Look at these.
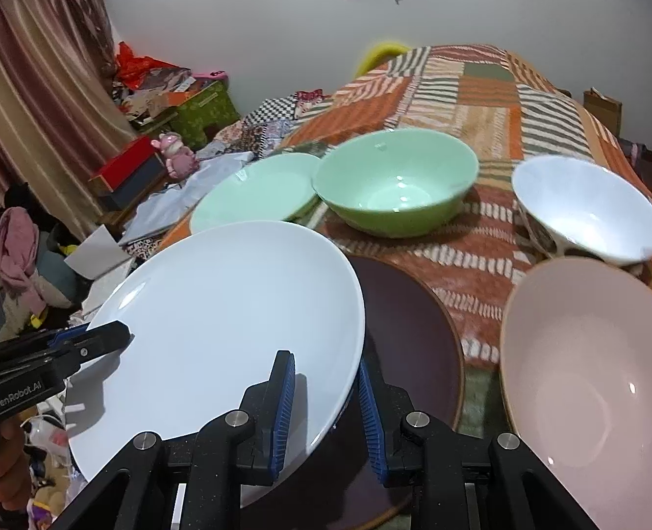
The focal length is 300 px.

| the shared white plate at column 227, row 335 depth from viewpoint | 6 in |
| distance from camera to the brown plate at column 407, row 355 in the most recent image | 6 in |
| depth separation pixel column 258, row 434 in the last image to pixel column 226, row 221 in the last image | 11 in |
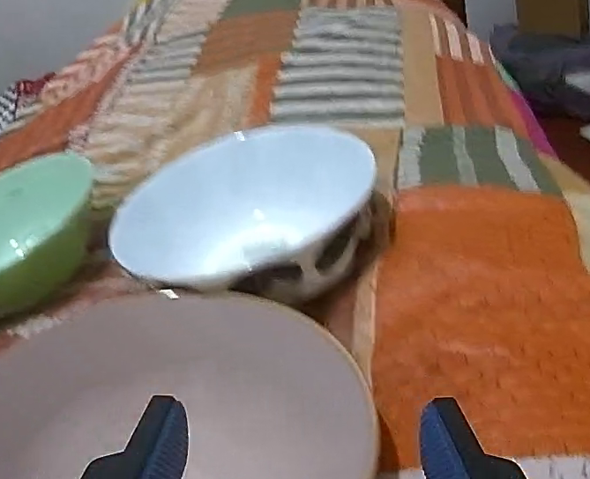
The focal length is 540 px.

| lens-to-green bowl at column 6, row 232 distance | 15 in |
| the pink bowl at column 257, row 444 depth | 8 in |
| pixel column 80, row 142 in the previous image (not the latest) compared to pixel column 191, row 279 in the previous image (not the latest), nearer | Pixel column 191, row 279 in the previous image (not the latest) |
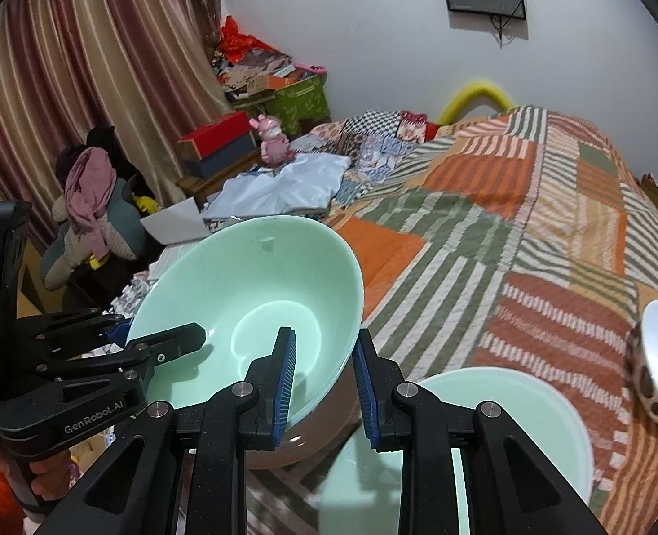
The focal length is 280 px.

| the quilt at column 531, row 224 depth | 13 in |
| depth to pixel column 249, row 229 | 7 in |
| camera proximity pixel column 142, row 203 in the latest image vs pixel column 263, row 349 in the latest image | Pixel column 263, row 349 in the latest image |
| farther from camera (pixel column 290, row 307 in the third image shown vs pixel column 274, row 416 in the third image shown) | Pixel column 290, row 307 in the third image shown |
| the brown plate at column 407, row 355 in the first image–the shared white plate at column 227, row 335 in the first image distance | 4 in |
